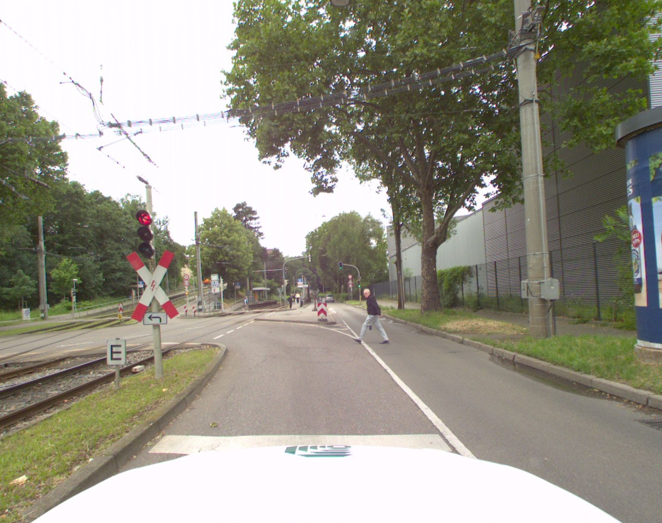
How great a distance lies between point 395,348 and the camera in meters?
11.3

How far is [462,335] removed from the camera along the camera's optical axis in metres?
13.2

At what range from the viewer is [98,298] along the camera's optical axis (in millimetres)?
61023

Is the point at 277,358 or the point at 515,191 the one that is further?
the point at 515,191

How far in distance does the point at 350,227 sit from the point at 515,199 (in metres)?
53.5

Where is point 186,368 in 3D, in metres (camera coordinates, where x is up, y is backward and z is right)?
(-2.05, -7.64, -2.82)

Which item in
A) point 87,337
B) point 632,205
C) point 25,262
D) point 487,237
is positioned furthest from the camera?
point 25,262

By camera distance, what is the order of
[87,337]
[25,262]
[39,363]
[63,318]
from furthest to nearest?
[25,262] → [63,318] → [87,337] → [39,363]

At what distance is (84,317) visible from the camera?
43998 mm

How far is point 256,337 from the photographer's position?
14874mm

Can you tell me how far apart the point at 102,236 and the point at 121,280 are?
31.3 feet

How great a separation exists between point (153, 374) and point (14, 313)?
57368 mm

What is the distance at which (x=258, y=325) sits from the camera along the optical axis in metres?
21.5

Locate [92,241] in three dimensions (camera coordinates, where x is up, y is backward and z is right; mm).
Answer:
(3044, -62783, -37798)

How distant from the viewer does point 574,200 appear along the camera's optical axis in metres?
19.3

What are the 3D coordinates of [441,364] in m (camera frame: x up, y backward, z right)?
(-2.21, -8.83, 2.38)

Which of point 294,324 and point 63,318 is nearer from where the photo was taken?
point 294,324

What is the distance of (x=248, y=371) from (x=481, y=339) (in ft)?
22.7

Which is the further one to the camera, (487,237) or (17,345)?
(487,237)

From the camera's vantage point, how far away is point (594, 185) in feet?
59.5

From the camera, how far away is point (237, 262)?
58.1 metres

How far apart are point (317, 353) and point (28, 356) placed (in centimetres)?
983

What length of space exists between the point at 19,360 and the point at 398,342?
38.7 feet
